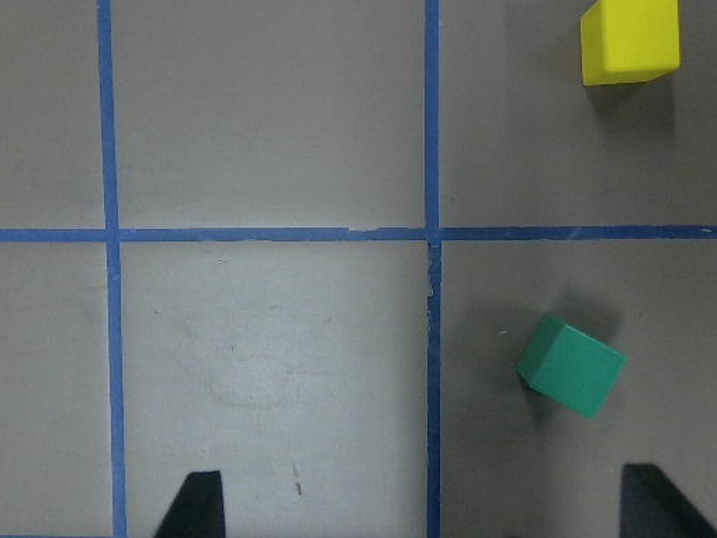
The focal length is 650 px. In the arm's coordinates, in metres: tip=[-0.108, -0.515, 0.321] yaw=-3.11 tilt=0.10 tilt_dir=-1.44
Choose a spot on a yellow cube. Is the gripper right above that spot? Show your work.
Yellow cube: at (630, 31)
Going straight down, the gripper lands at: (391, 317)
Gap right in the image: about 0.157 m
Gap up in the image: about 0.190 m
Image right, in the arm's axes = (cos(yaw), sin(yaw)) = (cos(-3.11), sin(-3.11)) = (-1.000, -0.032)
Image up, in the arm's axes = (-sin(yaw), cos(yaw)) = (0.032, -1.000)
Move = gap right * image right + gap up * image up = 0.157 * (-1.000, -0.032) + 0.190 * (0.032, -1.000) = (-0.151, -0.195) m
Goal = tip + move = (-0.108, -0.515) + (-0.151, -0.195) = (-0.259, -0.710) m
Distance to move = sqrt((-0.151)^2 + (-0.195)^2) = 0.247 m
Lined up (within 0.02 m)? 0.247 >= 0.02, so no
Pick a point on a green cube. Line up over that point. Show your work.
Green cube: at (567, 365)
Going straight down, the gripper lands at: (391, 317)
Gap right in the image: about 0.115 m
Gap up in the image: about -0.029 m
Image right, in the arm's axes = (cos(yaw), sin(yaw)) = (cos(-3.11), sin(-3.11)) = (-1.000, -0.032)
Image up, in the arm's axes = (-sin(yaw), cos(yaw)) = (0.032, -1.000)
Move = gap right * image right + gap up * image up = 0.115 * (-1.000, -0.032) + (-0.029) * (0.032, -1.000) = (-0.116, 0.025) m
Goal = tip + move = (-0.108, -0.515) + (-0.116, 0.025) = (-0.224, -0.490) m
Distance to move = sqrt((-0.116)^2 + 0.025^2) = 0.119 m
Lined up already (within 0.02 m)? 0.119 >= 0.02, so no
